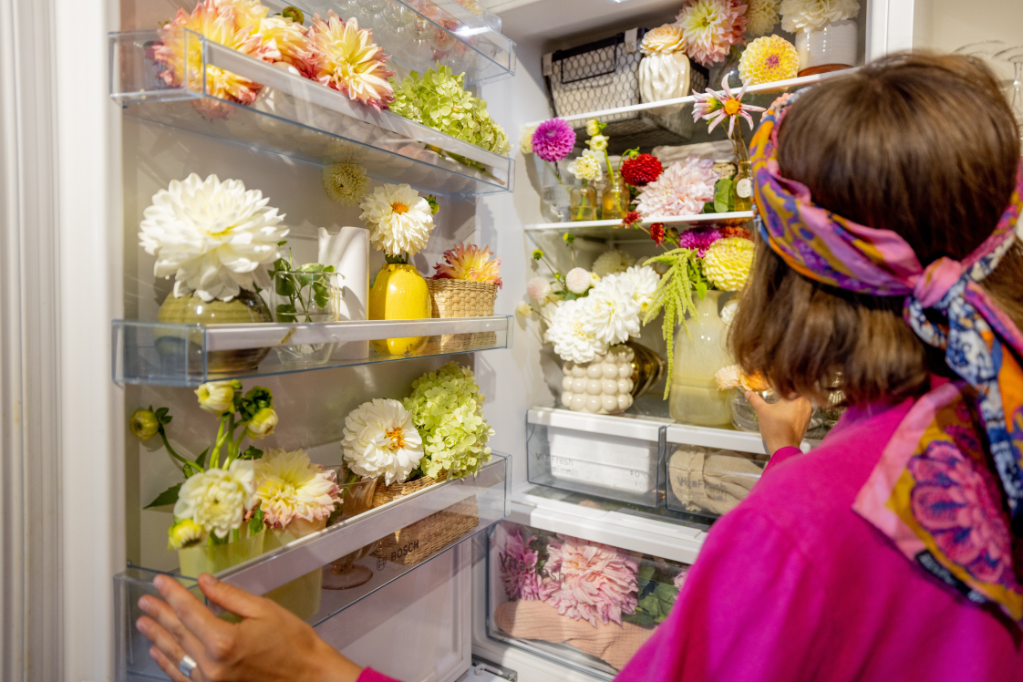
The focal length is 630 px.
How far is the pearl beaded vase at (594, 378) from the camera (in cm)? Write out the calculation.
Endpoints: (561, 383), (633, 383)
Physical span ≈ 18.0 cm
Span in the image = 633 − 561 = 72 px
Distance = focal length × physical span / span in the image = 630 × 18.0 / 72 = 157.5 cm
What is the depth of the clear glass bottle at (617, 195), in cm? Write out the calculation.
Endpoints: (616, 172), (615, 219)
Physical span ≈ 11.9 cm
Span in the image = √((616 − 615)² + (219 − 172)²) = 47 px
Distance = focal length × physical span / span in the image = 630 × 11.9 / 47 = 159.5 cm
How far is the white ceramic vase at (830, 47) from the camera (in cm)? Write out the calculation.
Endpoints: (795, 48), (857, 35)
Physical span ≈ 12.7 cm
Span in the image = √((857 − 795)² + (48 − 35)²) = 63 px
Distance = focal length × physical span / span in the image = 630 × 12.7 / 63 = 127.0 cm
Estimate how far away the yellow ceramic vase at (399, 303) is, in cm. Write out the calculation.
Endpoints: (399, 263), (399, 353)
Physical span ≈ 16.0 cm
Span in the image = 353 − 263 = 90 px
Distance = focal length × physical span / span in the image = 630 × 16.0 / 90 = 112.0 cm
